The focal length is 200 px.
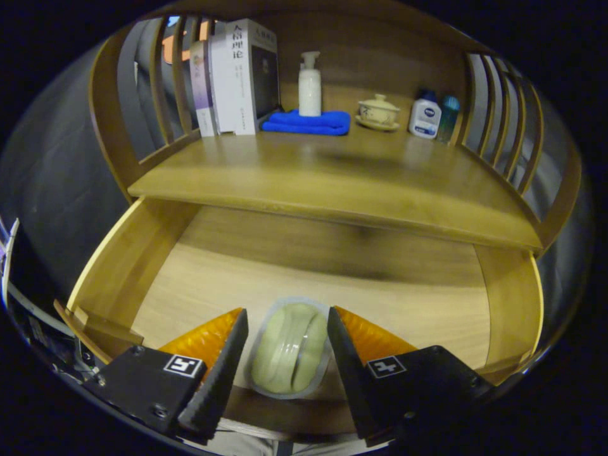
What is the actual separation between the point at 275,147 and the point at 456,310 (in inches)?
13.41

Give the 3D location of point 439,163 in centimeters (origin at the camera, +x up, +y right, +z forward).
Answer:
(11.0, 20.1, 23.6)

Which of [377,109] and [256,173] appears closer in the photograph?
[256,173]

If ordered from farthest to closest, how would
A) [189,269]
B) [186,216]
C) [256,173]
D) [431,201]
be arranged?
[186,216]
[189,269]
[256,173]
[431,201]

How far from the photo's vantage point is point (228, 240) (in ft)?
0.885

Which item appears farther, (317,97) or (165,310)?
(317,97)

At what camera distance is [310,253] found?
10.18 inches

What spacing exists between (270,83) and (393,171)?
11.81 inches

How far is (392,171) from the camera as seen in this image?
19.6cm

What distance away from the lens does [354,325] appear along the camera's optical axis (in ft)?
0.374

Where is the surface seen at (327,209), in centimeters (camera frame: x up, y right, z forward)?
(1.5, 1.7, 14.5)

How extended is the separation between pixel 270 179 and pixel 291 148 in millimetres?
88

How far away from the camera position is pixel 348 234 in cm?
28.3

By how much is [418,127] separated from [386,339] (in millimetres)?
434

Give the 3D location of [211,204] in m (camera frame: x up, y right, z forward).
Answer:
(0.024, -0.080, 0.163)

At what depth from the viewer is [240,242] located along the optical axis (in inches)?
10.57

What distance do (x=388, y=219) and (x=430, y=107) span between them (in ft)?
1.193

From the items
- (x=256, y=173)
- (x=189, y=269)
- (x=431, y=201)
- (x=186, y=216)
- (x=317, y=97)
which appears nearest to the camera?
(x=431, y=201)

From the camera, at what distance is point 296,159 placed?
0.682 feet

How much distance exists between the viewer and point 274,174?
0.600 feet

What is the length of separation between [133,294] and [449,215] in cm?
35.9

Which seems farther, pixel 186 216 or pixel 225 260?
pixel 186 216

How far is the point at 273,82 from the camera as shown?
0.292 m
